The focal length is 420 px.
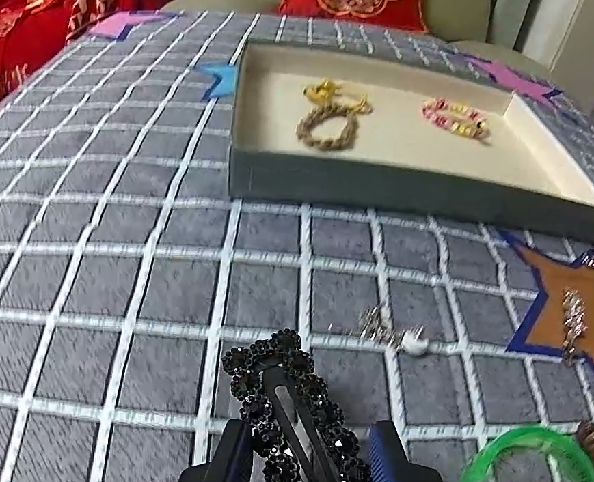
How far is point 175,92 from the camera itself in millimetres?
344

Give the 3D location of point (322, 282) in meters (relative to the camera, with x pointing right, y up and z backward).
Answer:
(0.012, -0.020, -0.204)

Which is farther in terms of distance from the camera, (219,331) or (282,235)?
(282,235)

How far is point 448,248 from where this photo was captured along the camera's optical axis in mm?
237

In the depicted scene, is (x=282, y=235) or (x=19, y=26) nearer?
(x=282, y=235)

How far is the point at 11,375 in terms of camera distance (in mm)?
147

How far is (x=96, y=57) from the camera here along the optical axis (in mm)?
410

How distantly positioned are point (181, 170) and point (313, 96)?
142 millimetres

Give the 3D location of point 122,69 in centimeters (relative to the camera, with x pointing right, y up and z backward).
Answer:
(-17.6, 18.3, -38.2)

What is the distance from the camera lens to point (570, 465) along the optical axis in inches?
5.69

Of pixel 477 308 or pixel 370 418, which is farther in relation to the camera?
pixel 477 308

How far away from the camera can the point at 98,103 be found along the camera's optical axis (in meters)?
0.321

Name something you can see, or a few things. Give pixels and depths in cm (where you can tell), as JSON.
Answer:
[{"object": "black beaded hair clip", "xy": [306, 458], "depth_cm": 10.2}, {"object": "gold chain bracelet", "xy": [328, 127]}, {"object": "checked tablecloth", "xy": [33, 294], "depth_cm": 17.8}, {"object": "pink-and-yellow bead bracelet", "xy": [456, 120]}]

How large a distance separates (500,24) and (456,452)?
151.3 centimetres

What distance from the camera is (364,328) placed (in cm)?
18.8

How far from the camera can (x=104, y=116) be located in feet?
0.998

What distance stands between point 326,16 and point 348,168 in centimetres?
100.0

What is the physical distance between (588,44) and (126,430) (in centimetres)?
157.4
